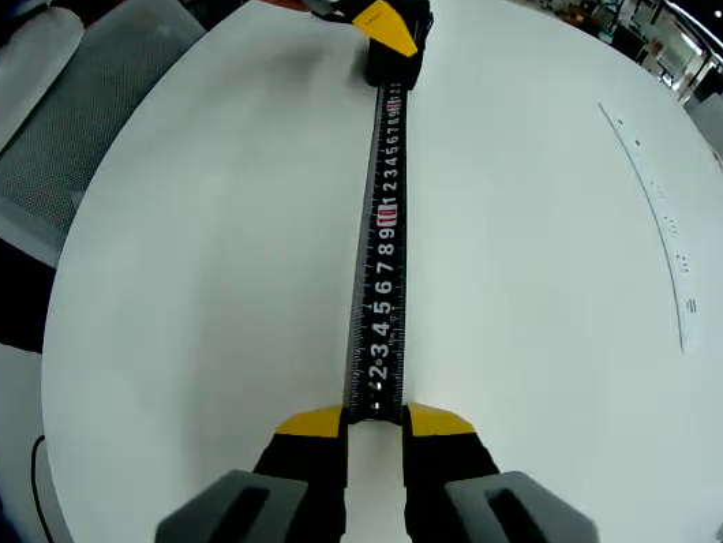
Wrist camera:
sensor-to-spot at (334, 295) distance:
6 in
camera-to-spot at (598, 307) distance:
6 in
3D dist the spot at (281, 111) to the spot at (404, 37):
4 in
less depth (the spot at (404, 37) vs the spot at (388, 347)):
the spot at (388, 347)
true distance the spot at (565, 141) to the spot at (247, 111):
11 in
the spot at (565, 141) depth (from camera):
7 in
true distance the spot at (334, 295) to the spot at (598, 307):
7 in
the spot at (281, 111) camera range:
8 in
